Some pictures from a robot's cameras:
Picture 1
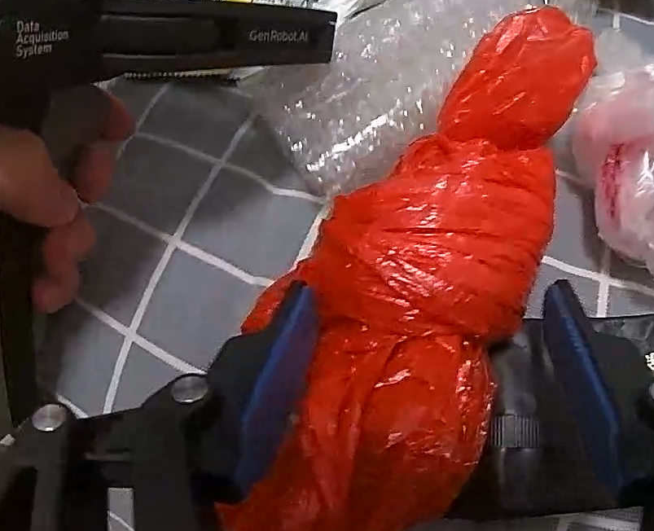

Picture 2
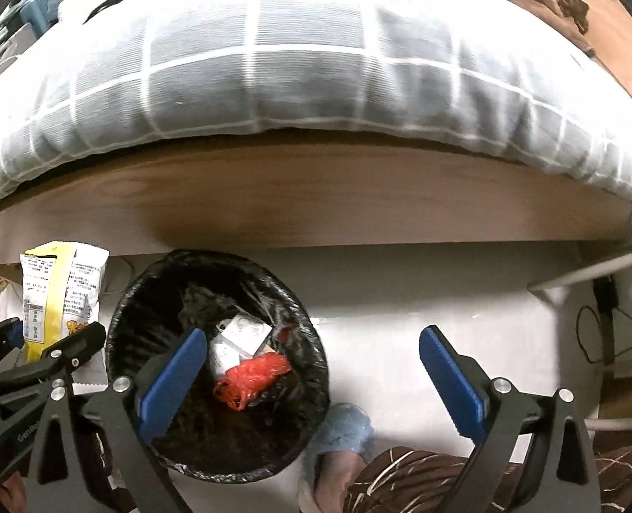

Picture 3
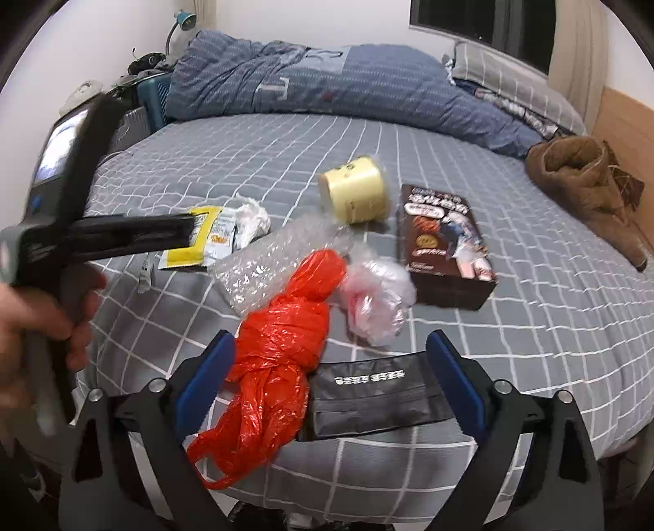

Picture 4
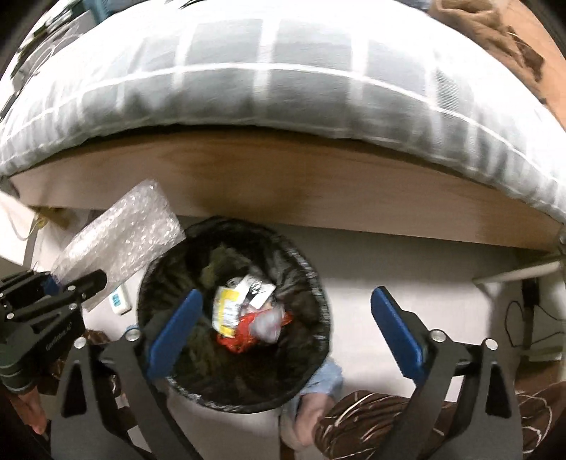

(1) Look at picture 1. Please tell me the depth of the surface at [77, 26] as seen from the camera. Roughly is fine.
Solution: 97mm.
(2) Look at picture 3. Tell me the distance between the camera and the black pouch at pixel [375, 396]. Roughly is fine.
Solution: 161mm.
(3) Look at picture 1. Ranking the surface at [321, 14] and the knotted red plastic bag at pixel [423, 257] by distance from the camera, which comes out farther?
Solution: The surface at [321, 14].
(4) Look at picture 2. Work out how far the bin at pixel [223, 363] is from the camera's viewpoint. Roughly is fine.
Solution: 456mm.
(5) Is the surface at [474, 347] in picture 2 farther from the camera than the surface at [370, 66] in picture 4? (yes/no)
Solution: Yes.
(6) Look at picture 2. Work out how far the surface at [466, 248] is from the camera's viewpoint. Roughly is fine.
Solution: 587mm.
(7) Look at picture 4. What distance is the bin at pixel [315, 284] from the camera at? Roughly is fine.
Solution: 280mm.
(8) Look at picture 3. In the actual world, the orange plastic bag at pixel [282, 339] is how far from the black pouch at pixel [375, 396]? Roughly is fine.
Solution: 80mm.
